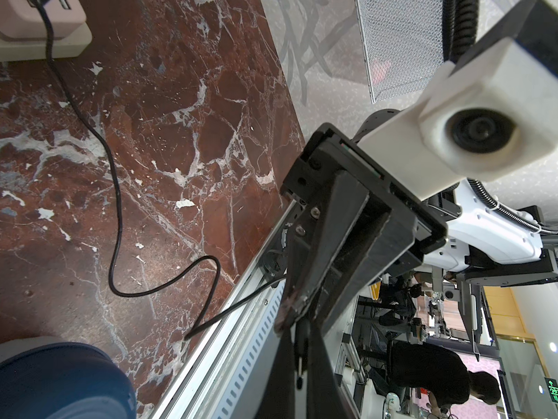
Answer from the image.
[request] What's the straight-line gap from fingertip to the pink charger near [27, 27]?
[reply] ~9.7 inches
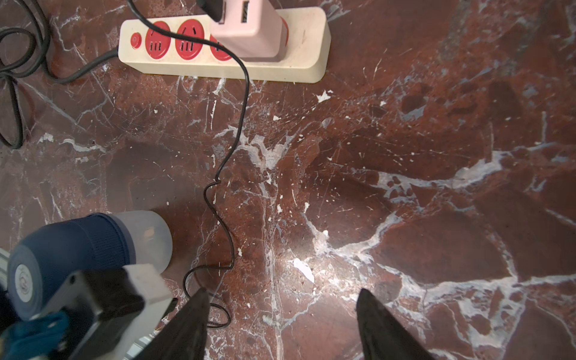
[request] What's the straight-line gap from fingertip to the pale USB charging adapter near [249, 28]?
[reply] ~5.8 inches
